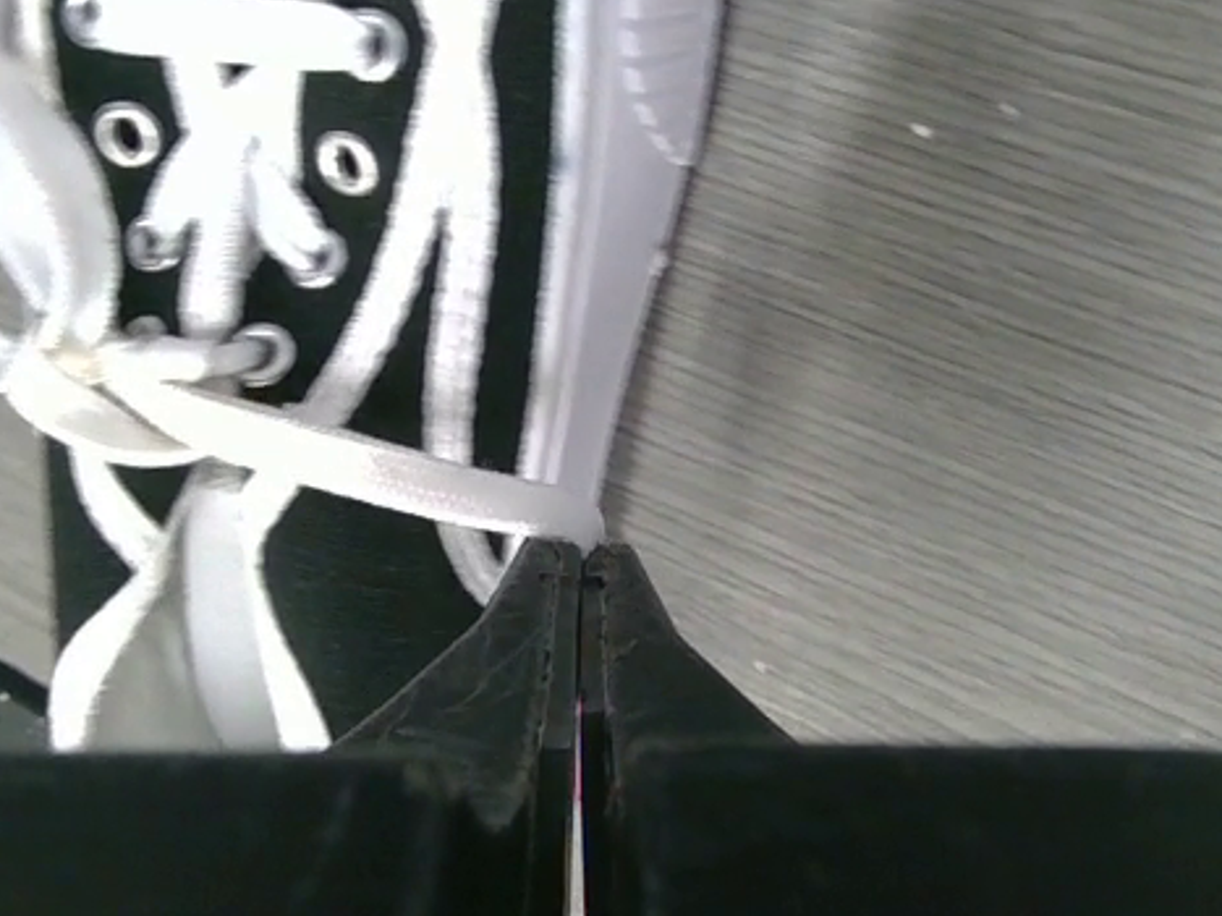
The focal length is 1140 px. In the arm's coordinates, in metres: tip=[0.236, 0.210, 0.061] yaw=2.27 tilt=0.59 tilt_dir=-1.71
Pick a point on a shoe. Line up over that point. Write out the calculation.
Shoe: pixel (333, 17)
Spot straight below the gripper: (713, 407)
Offset right in the picture: about -0.037 m
Offset up in the picture: about 0.065 m
Picture right, in the arm's axes = (cos(yaw), sin(yaw)) = (cos(2.27), sin(2.27)) = (-0.644, 0.765)
Picture up, in the arm's axes = (-sin(yaw), cos(yaw)) = (-0.765, -0.644)
Move = offset right * picture right + offset up * picture up = -0.037 * (-0.644, 0.765) + 0.065 * (-0.765, -0.644) = (-0.026, -0.070) m
Goal = tip + move = (0.236, 0.210) + (-0.026, -0.070) = (0.210, 0.140) m
Distance to move = sqrt((-0.026)^2 + (-0.070)^2) = 0.075 m
Lined up before the move (within 0.02 m)? 0.075 >= 0.02, so no
